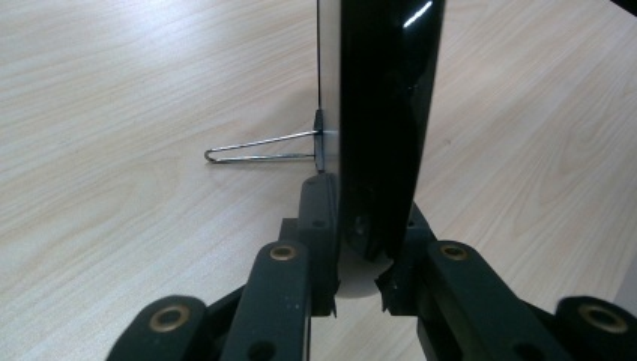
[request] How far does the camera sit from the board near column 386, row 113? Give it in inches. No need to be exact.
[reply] Close to 2 in.
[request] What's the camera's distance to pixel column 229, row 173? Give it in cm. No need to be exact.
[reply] 21 cm, roughly.
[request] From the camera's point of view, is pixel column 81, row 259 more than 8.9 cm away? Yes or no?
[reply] yes
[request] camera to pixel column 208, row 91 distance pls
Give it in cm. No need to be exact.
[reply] Maybe 23 cm.
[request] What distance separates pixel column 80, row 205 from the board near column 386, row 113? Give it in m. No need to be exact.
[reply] About 0.19 m, straight-line.
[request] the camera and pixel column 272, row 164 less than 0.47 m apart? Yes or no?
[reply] yes
